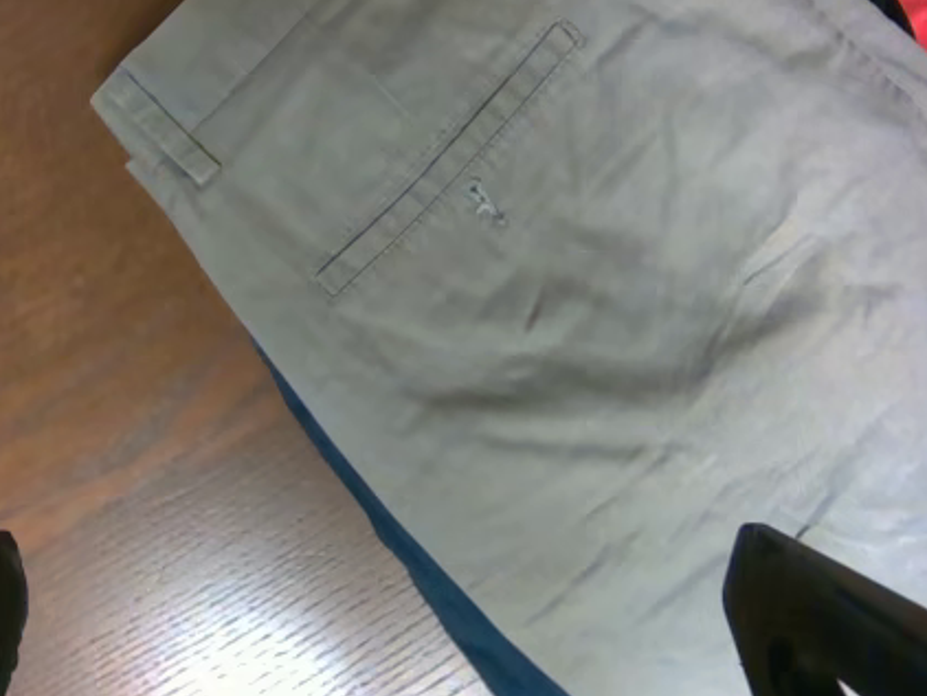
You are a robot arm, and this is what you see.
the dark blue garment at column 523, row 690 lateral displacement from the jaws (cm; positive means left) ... -7
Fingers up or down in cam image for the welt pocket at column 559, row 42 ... up
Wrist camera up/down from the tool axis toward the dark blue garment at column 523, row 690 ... down
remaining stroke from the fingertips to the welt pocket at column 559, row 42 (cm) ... 22
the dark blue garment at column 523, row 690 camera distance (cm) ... 31
